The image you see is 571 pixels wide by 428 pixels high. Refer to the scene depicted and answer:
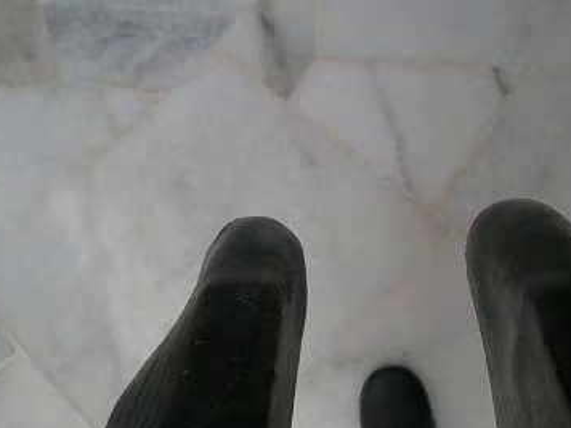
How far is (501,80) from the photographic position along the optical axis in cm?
67.1

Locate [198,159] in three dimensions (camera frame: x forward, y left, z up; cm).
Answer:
(69.6, 9.0, 5.6)

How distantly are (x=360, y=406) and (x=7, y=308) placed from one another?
0.378 metres

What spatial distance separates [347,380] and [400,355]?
0.059 metres

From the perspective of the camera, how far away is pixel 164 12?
2.368 feet

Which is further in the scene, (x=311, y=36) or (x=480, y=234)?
(x=311, y=36)

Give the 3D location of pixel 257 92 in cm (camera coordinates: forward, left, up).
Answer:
(69.7, 2.8, 12.8)

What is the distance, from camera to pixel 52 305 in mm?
696

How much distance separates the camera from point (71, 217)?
705 millimetres

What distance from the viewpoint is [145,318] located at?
682 mm

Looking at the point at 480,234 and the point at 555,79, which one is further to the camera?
the point at 555,79

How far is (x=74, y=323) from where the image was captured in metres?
0.691

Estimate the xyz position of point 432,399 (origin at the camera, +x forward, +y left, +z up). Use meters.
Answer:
(0.639, -0.147, -0.187)

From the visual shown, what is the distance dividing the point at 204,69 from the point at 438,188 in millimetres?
279

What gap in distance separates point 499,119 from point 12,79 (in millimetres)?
525

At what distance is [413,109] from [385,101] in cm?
3.0

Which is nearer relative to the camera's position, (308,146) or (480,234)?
(480,234)

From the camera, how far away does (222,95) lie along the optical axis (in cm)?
70.1

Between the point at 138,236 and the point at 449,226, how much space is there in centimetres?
32.2

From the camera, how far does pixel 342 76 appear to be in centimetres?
68.9

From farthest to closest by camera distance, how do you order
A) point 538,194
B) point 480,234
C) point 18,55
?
point 18,55, point 538,194, point 480,234

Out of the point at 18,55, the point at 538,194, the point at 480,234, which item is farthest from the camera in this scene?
the point at 18,55

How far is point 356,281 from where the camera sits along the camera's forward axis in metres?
0.661
